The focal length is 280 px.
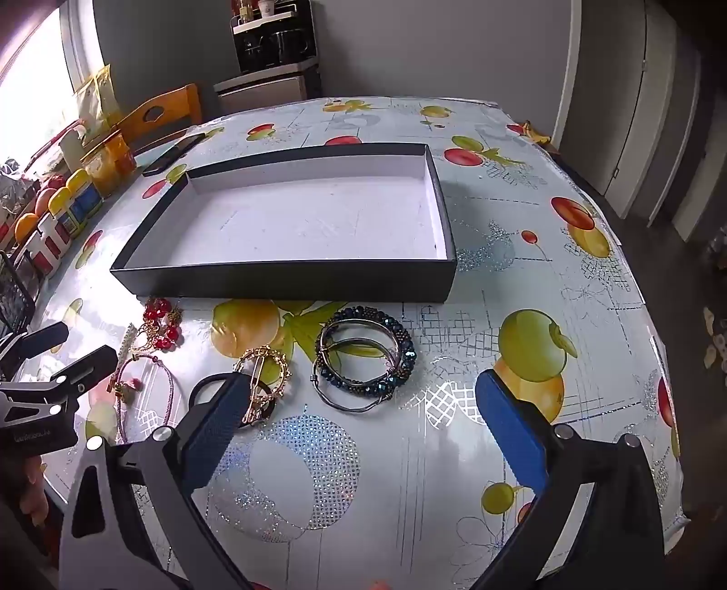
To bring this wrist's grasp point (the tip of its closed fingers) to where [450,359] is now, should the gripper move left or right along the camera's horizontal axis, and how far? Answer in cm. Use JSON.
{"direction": "right", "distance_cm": 5.3}

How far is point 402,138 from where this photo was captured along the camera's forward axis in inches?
13.81

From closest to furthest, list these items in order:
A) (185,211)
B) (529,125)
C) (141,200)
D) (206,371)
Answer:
(206,371) < (185,211) < (141,200) < (529,125)

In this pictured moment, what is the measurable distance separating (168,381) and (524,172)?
1.417 feet

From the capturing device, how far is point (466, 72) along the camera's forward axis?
95.1 centimetres

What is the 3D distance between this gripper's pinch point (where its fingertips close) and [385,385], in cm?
2.4

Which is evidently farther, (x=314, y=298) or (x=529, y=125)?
(x=529, y=125)

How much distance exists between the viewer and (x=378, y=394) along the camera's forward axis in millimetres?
148

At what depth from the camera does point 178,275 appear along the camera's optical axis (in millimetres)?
179

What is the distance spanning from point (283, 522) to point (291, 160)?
1.034 ft

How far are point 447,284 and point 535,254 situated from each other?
10.7cm

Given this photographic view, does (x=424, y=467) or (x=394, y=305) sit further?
(x=394, y=305)

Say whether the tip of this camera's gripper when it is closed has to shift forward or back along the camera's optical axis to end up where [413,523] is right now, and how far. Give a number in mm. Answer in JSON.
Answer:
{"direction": "back", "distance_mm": 23}

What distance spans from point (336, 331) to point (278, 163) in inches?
8.23

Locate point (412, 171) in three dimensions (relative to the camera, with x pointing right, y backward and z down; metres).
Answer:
(0.055, -0.271, -0.134)

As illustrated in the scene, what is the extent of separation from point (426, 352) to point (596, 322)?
14.6cm

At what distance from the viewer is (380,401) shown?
14.6 cm

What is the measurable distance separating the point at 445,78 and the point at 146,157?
4.268 feet

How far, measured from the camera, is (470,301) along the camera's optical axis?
18.4cm

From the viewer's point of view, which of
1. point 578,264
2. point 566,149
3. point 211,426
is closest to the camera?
point 211,426

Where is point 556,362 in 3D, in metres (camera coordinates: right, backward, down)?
(0.130, -0.149, 0.043)

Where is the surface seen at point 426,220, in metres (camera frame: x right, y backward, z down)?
(0.058, -0.233, -0.068)

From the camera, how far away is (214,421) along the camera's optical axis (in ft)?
0.24

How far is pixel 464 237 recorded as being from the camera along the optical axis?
0.723 ft

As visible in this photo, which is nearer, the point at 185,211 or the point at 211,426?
the point at 211,426

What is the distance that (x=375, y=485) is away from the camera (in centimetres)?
12.1

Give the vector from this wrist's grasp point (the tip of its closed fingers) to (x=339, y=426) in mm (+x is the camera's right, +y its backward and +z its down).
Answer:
(-13, -13, 34)
